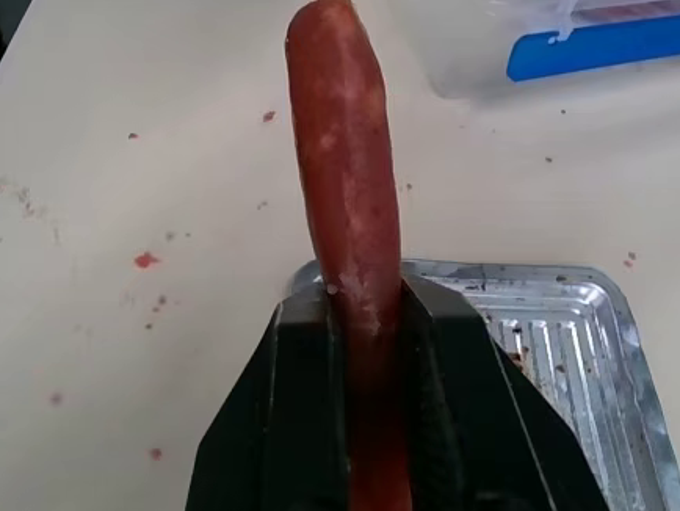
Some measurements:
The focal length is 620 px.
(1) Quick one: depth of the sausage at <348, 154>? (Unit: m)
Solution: I'd estimate 0.087 m.
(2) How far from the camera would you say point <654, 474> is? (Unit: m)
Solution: Close to 0.221 m.
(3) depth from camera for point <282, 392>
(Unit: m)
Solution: About 0.067 m from the camera.
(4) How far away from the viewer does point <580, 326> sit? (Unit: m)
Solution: I'd estimate 0.246 m.
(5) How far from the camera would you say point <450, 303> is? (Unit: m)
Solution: Roughly 0.083 m.
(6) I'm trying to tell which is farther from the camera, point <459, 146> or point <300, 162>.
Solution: That would be point <459, 146>.
